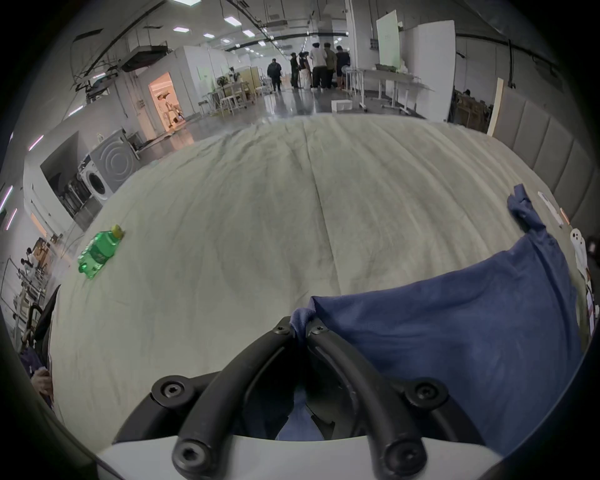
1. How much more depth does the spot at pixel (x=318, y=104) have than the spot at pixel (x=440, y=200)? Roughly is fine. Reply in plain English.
Estimated 268cm.
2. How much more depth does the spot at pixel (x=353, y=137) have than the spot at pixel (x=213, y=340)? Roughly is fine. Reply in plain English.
Estimated 23cm.
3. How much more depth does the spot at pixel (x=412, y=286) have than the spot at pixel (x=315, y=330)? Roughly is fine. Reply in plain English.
Estimated 5cm.
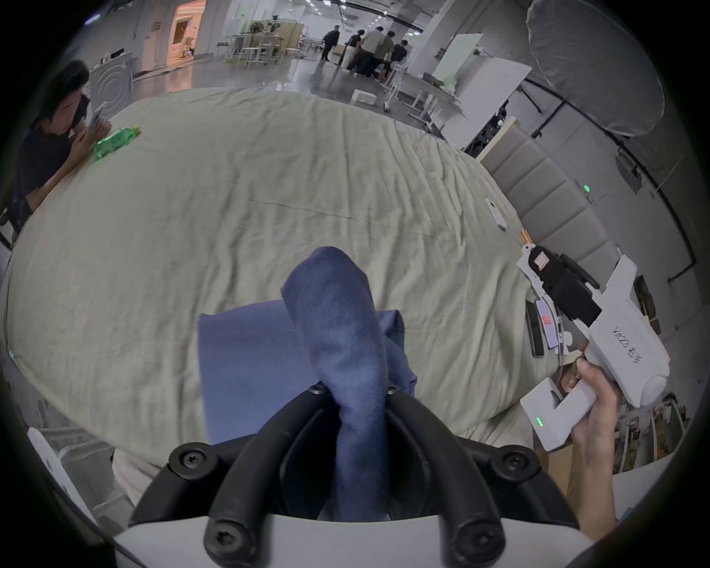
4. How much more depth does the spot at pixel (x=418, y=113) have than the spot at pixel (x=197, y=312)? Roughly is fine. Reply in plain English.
Estimated 294cm.
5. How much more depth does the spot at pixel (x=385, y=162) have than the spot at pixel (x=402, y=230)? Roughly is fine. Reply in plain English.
Estimated 11cm.
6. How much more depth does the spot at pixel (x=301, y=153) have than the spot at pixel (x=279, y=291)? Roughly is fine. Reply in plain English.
Estimated 14cm.
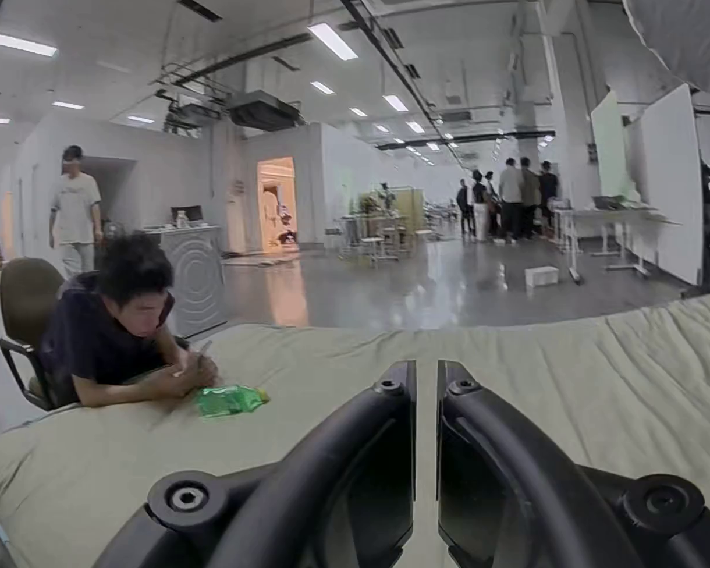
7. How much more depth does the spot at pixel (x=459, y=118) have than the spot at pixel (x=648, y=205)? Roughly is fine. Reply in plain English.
Estimated 444cm.
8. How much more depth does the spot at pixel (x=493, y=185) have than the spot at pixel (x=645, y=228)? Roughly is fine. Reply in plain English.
Estimated 393cm.
